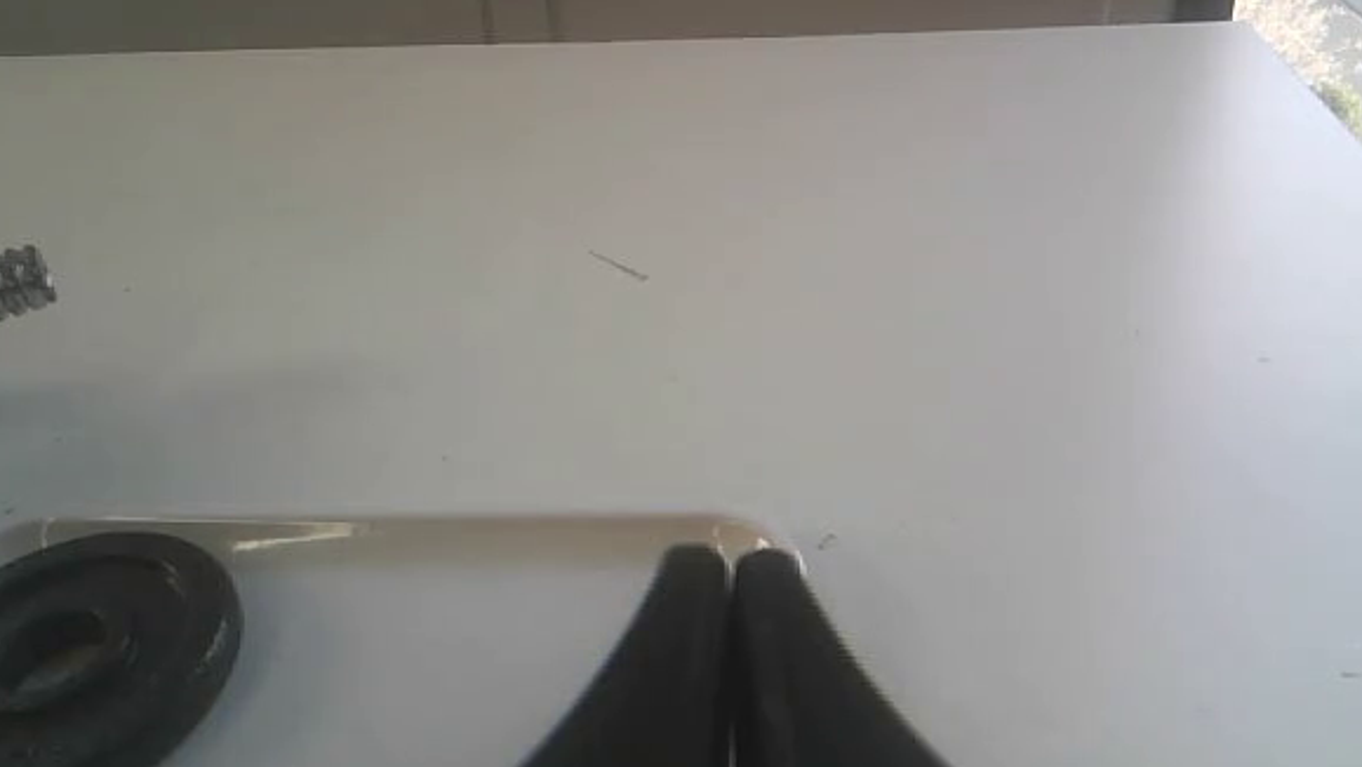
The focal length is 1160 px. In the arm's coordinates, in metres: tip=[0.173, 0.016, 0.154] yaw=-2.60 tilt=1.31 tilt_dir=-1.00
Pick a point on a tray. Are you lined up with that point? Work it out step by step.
Tray: pixel (443, 535)
Going straight down, the gripper lands: below the picture
Offset right in the picture ≈ -0.104 m
Offset up in the picture ≈ 0.191 m
Picture right, in the arm's axes = (cos(yaw), sin(yaw)) = (cos(-2.60), sin(-2.60)) = (-0.857, -0.516)
Picture up, in the arm's axes = (-sin(yaw), cos(yaw)) = (0.516, -0.857)
Move = offset right × picture right + offset up × picture up = -0.104 × (-0.857, -0.516) + 0.191 × (0.516, -0.857) = (0.188, -0.110) m
New position = tip + move = (0.173, 0.016) + (0.188, -0.110) = (0.361, -0.094) m
Distance to move = √(0.188² + (-0.110)²) = 0.218 m
Lined up (within 0.02 m)? 0.218 ≥ 0.02, so no
